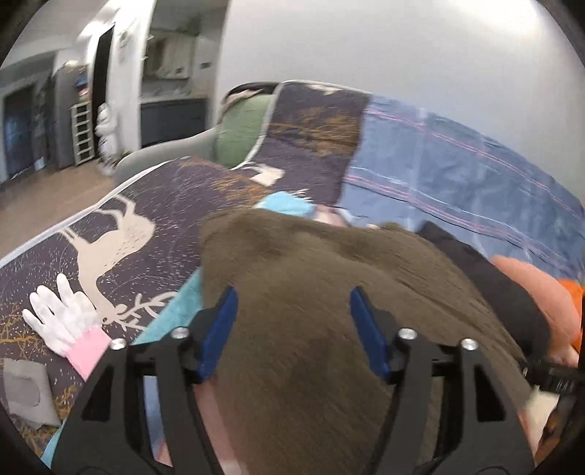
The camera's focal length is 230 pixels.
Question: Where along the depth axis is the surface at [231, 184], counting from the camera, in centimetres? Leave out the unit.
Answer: 42.6

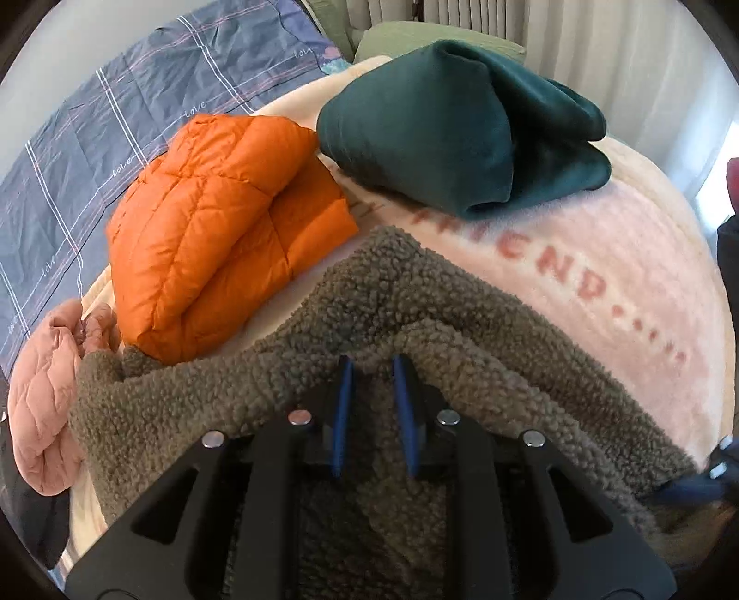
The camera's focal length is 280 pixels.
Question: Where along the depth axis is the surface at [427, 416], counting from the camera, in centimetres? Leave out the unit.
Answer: 7.5

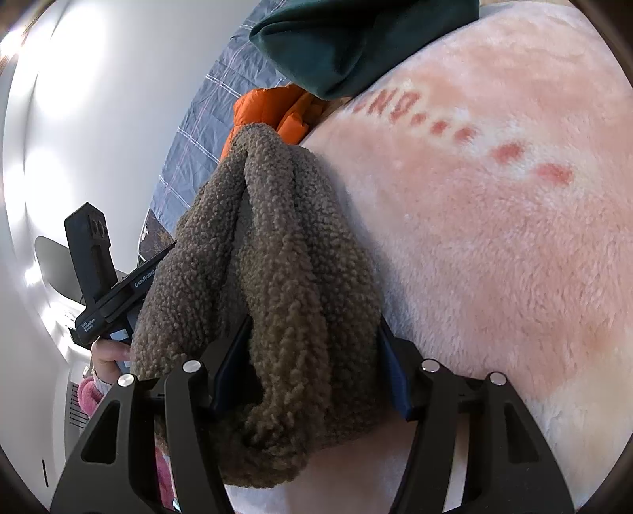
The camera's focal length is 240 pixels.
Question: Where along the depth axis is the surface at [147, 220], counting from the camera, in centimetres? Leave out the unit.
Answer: 128.4

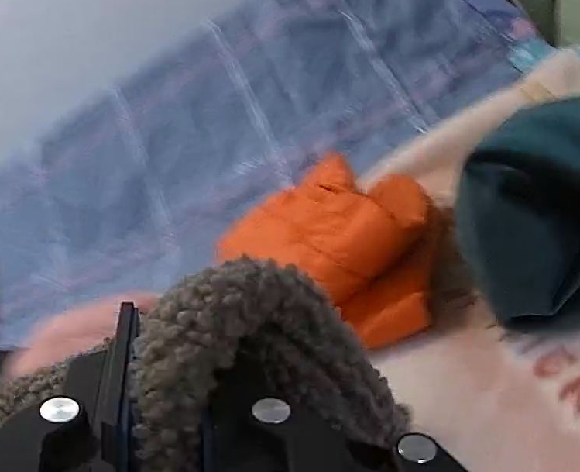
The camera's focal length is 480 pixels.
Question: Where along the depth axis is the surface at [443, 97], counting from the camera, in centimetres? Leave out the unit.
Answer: 95.9

